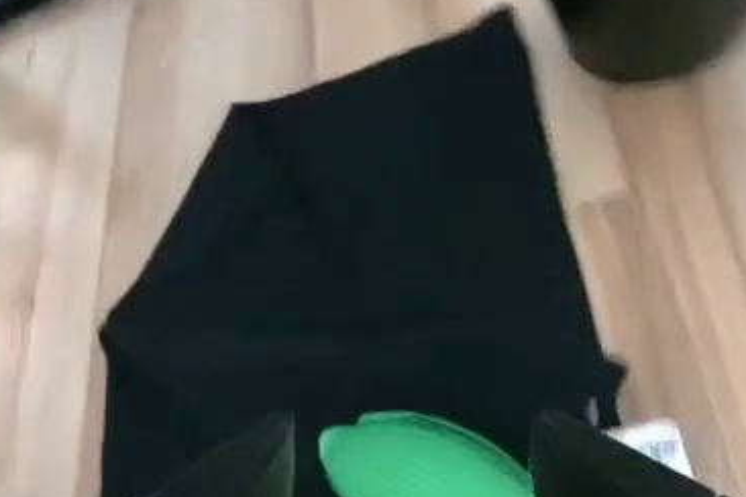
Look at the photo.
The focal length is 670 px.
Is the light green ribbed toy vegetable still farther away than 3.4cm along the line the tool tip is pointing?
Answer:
yes
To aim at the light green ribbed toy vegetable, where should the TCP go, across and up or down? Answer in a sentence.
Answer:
Move 1.4cm right and 6.7cm down.
